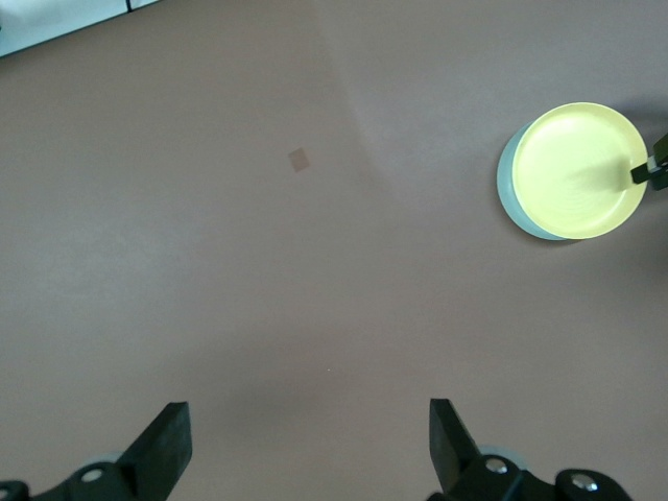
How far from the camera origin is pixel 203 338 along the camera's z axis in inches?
24.27

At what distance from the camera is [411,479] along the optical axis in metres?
0.621

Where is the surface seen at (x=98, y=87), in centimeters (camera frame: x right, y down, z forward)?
(-35.4, -24.9, 59.4)

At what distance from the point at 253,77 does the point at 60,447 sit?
64.9 cm

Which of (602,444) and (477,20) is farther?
(602,444)

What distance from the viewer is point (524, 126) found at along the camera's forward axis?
1.877 ft

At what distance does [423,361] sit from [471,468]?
522mm

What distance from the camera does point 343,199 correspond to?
23.41 inches

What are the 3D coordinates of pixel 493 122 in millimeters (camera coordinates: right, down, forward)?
(225, -191, 581)

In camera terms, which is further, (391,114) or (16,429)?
(16,429)

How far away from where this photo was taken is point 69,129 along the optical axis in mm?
600

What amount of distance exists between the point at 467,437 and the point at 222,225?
1.759ft

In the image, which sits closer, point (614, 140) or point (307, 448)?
point (614, 140)

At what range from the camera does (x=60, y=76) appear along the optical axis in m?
0.595

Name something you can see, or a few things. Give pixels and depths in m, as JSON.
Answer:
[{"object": "green plate", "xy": [576, 171], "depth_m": 0.564}]

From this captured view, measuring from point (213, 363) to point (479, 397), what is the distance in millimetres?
408

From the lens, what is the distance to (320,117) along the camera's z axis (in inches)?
23.12

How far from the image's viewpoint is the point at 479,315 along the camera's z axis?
600 mm
